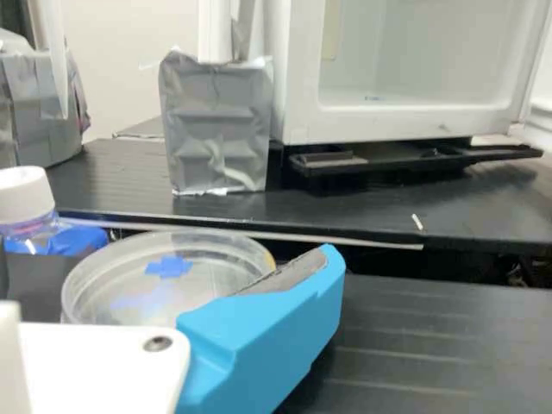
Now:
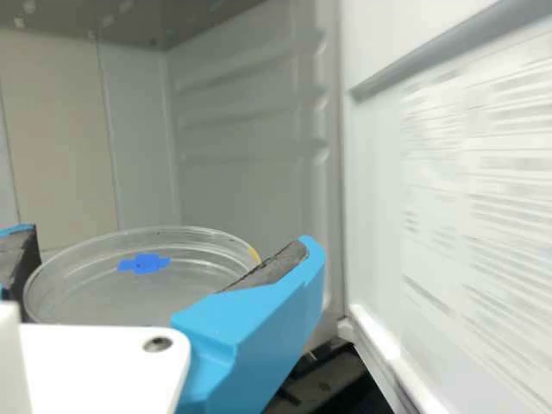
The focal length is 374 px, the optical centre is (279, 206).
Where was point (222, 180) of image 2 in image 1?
[430, 16]
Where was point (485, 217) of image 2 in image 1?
out of view
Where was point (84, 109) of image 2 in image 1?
out of view
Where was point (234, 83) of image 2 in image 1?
out of view
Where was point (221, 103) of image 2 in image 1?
out of view
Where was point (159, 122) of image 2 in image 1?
out of view
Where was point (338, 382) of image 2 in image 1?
[505, 151]
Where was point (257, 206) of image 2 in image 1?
[460, 35]
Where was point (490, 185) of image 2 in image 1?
out of view
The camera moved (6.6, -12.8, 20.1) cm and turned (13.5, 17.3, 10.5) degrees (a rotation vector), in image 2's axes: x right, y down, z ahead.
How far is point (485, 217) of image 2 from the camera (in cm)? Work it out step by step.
In image 1: out of view, so can't triangulate
Estimated depth ≈ 14.2 cm
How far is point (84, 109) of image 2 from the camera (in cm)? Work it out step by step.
In image 1: out of view, so can't triangulate
Estimated depth ≈ 45.7 cm
